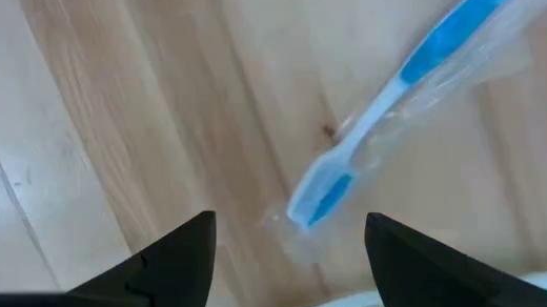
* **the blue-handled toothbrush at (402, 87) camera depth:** 12.5 centimetres
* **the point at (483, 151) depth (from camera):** 12.9 centimetres
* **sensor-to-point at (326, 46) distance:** 13.0 centimetres
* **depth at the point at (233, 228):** 14.4 centimetres
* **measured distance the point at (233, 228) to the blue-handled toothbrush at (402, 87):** 8.6 centimetres
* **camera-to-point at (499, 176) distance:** 13.0 centimetres
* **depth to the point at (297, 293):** 14.5 centimetres
